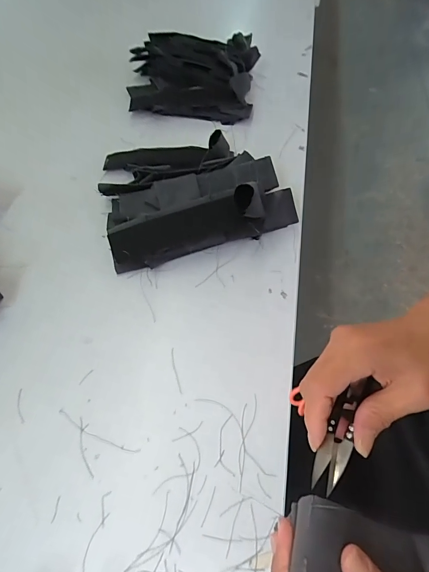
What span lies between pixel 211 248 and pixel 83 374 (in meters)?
0.211

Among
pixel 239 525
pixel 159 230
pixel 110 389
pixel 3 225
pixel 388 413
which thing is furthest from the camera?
pixel 3 225

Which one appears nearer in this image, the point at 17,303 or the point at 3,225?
the point at 17,303

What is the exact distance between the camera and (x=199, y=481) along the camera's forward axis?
307mm

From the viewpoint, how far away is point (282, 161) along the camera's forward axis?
552mm

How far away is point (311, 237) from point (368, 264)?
0.257 m

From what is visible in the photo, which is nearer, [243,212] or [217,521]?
[217,521]

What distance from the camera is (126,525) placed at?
0.951ft

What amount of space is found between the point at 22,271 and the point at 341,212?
1.278 meters

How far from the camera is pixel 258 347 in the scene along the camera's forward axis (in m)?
0.375

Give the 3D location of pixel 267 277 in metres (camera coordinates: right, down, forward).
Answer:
(0.066, -0.010, 0.420)

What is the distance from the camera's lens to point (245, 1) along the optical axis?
583mm

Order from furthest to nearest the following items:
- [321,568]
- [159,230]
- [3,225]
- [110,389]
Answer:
[3,225], [159,230], [110,389], [321,568]

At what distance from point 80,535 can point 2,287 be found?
11.22 inches

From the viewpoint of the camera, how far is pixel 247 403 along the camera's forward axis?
343 millimetres

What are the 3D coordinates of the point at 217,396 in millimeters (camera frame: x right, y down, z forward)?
(3, 113, 347)

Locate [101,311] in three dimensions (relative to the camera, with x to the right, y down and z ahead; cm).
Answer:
(-13.3, 3.1, 40.1)

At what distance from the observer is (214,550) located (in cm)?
28.1

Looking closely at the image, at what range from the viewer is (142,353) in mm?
372

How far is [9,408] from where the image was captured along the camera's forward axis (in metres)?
0.342

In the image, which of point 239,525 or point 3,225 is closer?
point 239,525

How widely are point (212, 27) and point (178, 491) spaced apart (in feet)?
2.830

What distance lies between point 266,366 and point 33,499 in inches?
9.75
